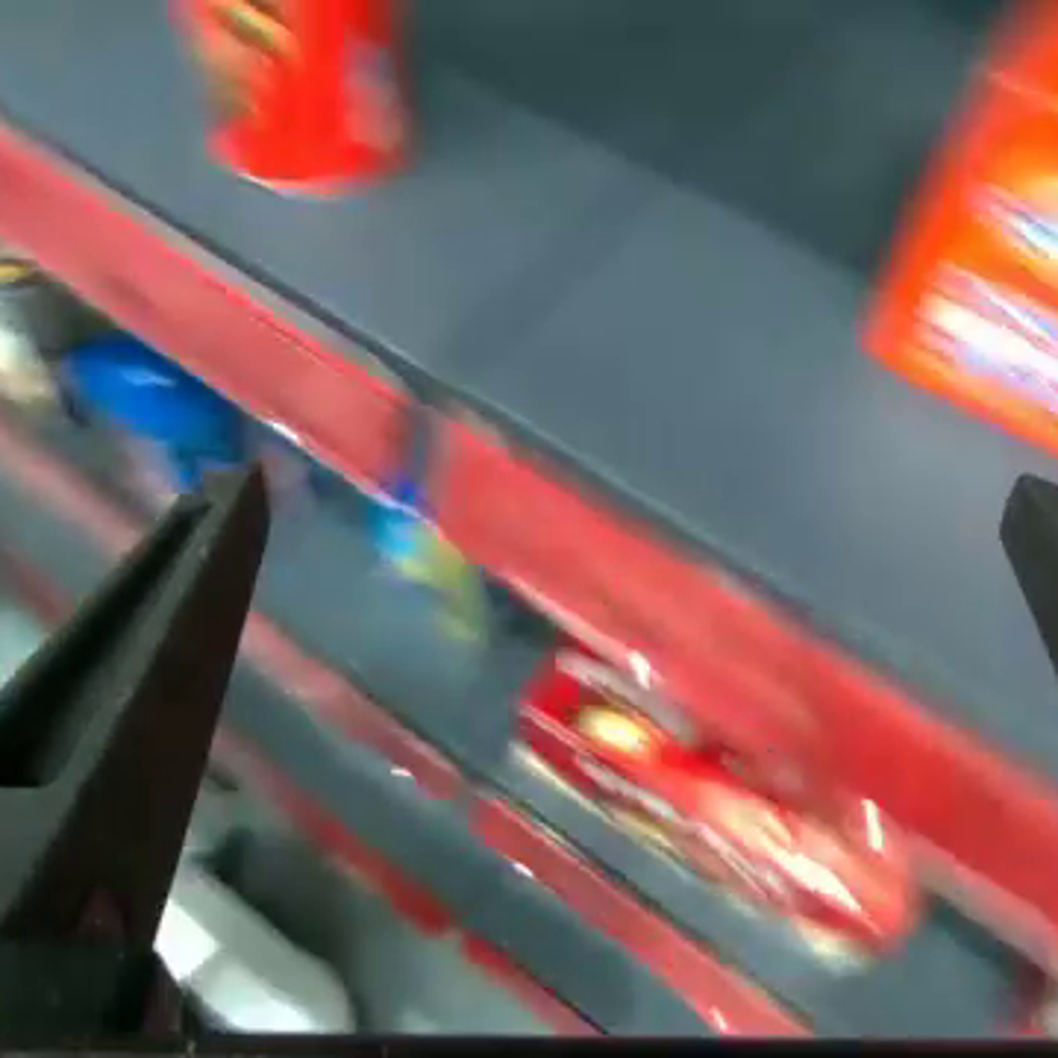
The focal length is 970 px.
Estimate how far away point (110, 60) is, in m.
0.366
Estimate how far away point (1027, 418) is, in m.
0.301
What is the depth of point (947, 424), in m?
0.305
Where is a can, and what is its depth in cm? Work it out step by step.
Location: (295, 57)
Opposite edges: (210, 96), (401, 96)
Apparent size = 401 - 210 = 191 px
Physical size: about 6.2 cm
Depth = focal length * physical size / apparent size = 970 * 6.2 / 191 = 31.5 cm
